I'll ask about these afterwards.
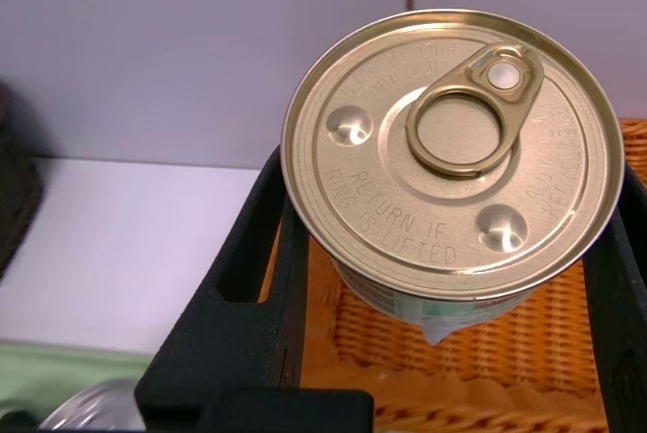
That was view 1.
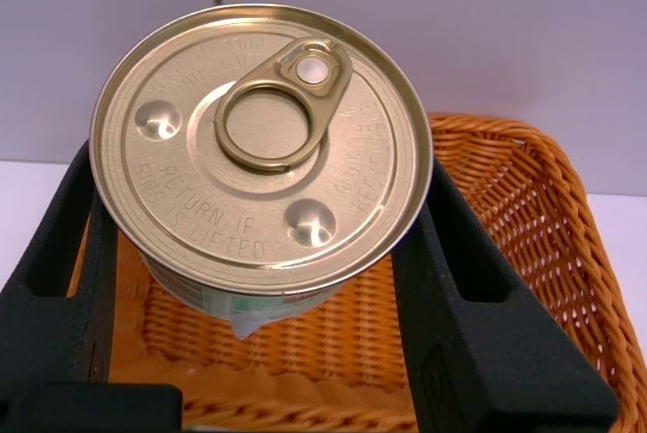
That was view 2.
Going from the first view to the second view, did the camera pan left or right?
right

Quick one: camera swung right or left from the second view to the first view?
left

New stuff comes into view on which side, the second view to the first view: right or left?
left

